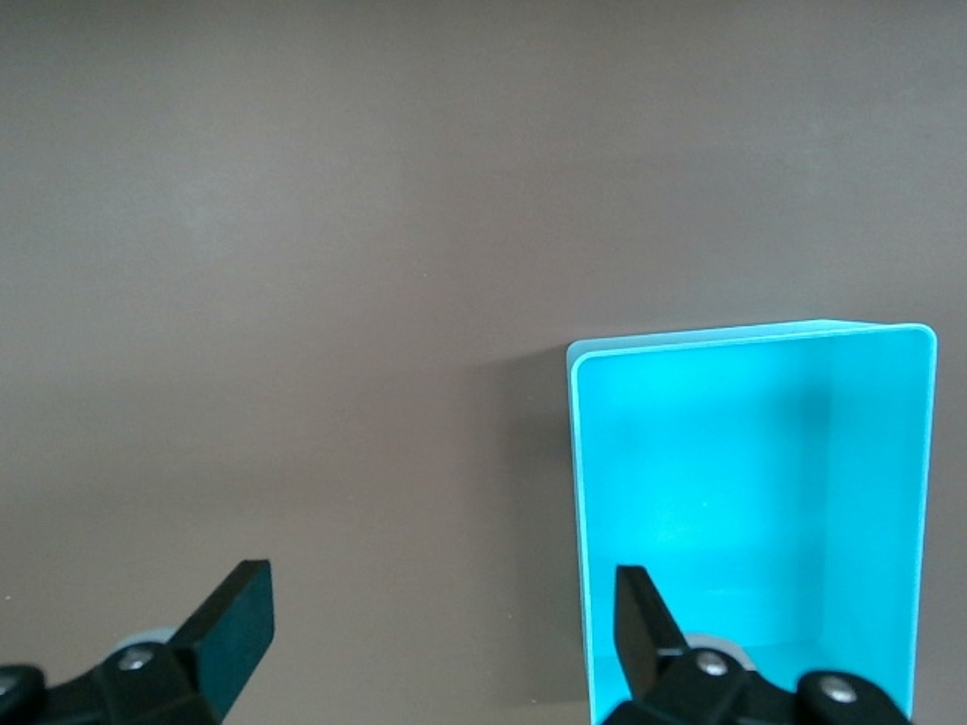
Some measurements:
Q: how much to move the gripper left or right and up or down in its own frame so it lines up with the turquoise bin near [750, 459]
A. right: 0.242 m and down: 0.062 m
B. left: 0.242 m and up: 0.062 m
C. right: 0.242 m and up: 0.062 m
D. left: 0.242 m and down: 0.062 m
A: A
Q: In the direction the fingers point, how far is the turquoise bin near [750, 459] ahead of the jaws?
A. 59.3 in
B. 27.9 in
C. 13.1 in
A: C
